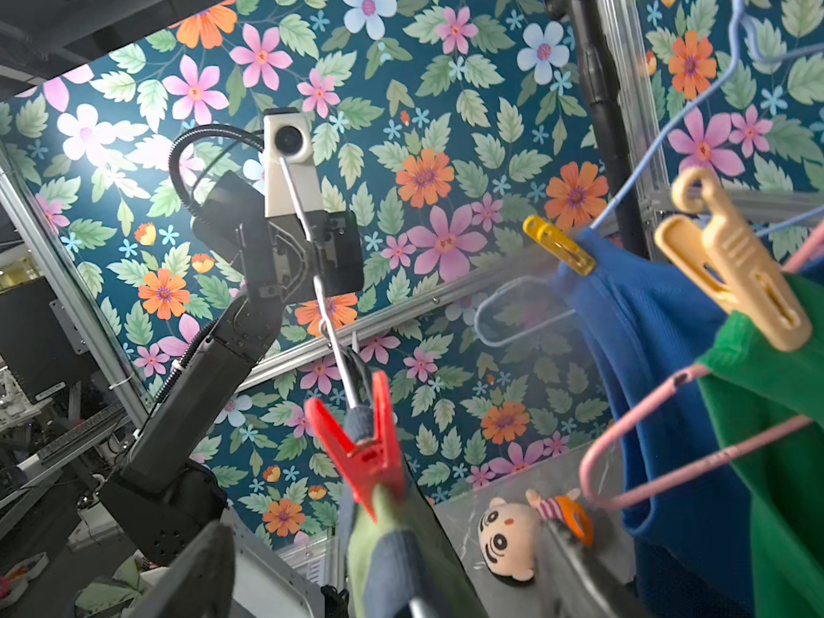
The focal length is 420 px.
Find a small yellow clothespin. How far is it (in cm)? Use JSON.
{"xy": [559, 246], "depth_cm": 26.6}
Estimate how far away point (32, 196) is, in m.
0.698
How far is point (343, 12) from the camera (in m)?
0.667
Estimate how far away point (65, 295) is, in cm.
72.8
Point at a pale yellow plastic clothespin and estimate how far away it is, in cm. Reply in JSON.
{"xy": [721, 257], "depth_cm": 13.5}
